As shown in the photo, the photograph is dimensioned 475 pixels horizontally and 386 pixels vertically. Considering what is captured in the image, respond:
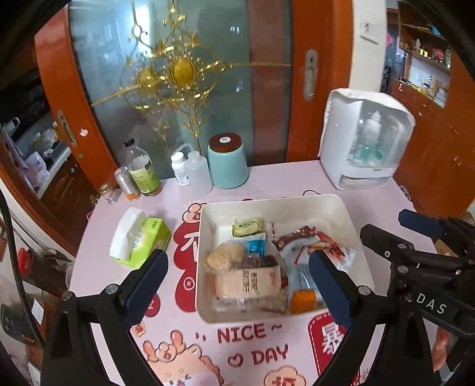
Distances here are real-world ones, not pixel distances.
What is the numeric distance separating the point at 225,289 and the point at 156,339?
19.9 centimetres

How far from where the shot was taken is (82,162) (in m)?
0.501

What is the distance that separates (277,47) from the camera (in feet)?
1.142

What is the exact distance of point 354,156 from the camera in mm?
407

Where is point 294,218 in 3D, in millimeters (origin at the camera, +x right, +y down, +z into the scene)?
(142, 42, 431)

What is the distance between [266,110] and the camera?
1.648 feet

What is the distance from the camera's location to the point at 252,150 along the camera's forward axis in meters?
0.613

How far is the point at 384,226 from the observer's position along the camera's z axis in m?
0.402

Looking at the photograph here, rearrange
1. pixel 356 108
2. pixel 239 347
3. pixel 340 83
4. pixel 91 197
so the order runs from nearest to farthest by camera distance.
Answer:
pixel 239 347
pixel 356 108
pixel 340 83
pixel 91 197

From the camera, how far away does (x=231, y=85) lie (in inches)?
16.89

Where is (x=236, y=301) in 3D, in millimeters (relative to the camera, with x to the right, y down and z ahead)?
(-1, 177, 287)

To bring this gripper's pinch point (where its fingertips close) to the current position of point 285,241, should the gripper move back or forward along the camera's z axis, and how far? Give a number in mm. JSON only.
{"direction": "forward", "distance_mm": 194}

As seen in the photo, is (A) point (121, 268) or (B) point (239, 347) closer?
(B) point (239, 347)

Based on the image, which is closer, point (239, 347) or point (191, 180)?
point (239, 347)

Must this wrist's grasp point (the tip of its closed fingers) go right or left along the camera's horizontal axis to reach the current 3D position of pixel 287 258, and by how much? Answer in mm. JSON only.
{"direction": "right", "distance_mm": 97}

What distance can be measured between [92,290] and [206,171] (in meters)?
0.469

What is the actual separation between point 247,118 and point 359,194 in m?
0.426

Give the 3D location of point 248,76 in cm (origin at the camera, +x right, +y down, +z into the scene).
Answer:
(3.3, -34.2, 41.3)

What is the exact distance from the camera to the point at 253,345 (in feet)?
0.869

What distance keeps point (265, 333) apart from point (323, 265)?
0.941 ft

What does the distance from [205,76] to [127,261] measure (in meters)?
0.485

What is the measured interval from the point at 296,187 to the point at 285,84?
1.013 feet

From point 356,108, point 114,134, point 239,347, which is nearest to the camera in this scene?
point 239,347

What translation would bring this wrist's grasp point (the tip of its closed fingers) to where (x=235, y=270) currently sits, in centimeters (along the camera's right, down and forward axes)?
(-0.2, 9.2, 18.7)

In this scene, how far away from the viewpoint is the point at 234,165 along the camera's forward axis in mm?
479

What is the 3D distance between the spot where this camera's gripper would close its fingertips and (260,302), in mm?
226

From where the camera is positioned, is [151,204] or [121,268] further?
[151,204]
